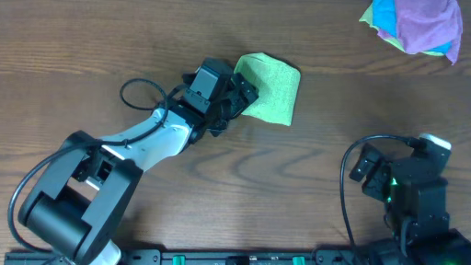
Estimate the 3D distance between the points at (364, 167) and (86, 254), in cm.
44.1
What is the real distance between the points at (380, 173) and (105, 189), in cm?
42.0
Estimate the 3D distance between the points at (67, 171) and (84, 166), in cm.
3.8
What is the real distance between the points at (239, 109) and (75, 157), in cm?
39.5
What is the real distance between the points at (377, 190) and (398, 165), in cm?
12.2
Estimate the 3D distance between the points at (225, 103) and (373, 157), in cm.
28.1
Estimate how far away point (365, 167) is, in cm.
67.7
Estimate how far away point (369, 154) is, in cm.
66.5
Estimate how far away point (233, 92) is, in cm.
81.0
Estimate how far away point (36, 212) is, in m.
0.457
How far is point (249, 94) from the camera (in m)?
0.815
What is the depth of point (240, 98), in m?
0.803
